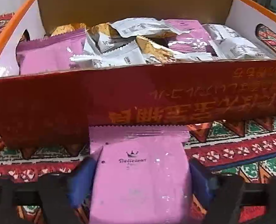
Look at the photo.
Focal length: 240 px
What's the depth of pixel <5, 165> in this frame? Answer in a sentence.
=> It's 0.159 meters away.
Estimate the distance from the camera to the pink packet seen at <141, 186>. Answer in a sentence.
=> I'd say 0.129 meters.
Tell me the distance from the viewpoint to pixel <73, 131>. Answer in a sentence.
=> It's 0.168 meters away.
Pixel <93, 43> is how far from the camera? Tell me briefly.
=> Looks like 0.258 meters.
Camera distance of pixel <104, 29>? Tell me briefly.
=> Estimated at 0.300 meters.
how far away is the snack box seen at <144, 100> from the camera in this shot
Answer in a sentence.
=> The depth is 0.162 meters.
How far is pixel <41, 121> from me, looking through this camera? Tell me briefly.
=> Depth: 0.156 meters.
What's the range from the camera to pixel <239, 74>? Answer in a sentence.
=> The camera is 0.162 meters from pixel <239, 74>.
